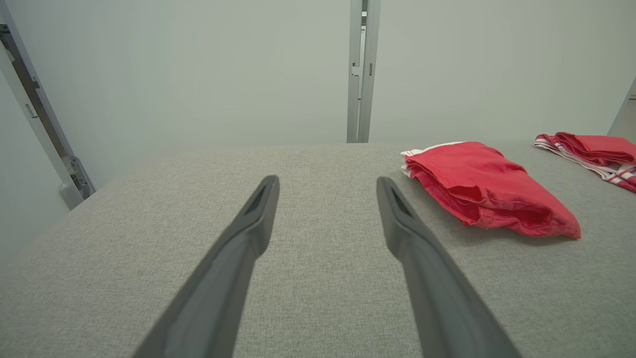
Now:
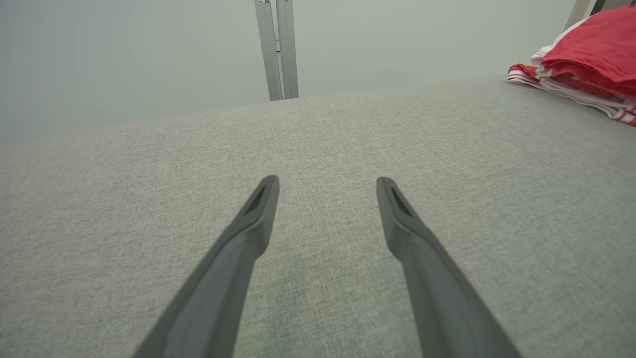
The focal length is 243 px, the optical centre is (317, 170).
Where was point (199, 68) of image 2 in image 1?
[303, 114]
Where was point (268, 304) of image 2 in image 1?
[362, 225]
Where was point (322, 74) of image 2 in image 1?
[389, 125]
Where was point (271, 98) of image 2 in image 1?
[347, 140]
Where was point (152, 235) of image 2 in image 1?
[309, 196]
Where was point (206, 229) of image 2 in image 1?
[333, 197]
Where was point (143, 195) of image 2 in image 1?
[300, 181]
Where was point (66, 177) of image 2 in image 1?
[256, 168]
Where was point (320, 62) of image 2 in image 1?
[389, 116]
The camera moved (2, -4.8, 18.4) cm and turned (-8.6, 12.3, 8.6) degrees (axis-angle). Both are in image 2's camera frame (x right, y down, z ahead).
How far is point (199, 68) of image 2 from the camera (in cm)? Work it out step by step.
Match in image 1: (303, 114)
Lens distortion: small
Corrected for the turn = (303, 114) rotated by (8.6, -12.3, -8.6) degrees = (235, 78)
Shift in x = 235 - 199 = 36 px
Pixels from centre = 235 - 317 = -82 px
Depth = (focal length * move right - pixels from centre * move ahead) / shift = (243 * 2 - (-82) * 18.4) / 36 = (486 - (-1508.8)) / 36 = 1994.8 / 36 = 55.4 cm
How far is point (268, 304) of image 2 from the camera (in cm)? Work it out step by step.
Match in image 1: (362, 225)
Lens distortion: small
Corrected for the turn = (362, 225) rotated by (8.6, -12.3, -8.6) degrees = (314, 184)
Shift in y = 184 - 304 = -120 px
Pixels from centre = 184 - 170 = 14 px
Depth = (focal length * move down - pixels from centre * move ahead) / shift = (243 * (-4.8) - 14 * 18.4) / (-120) = (-1166.4 - 257.6) / (-120) = -1424 / (-120) = 11.9 cm
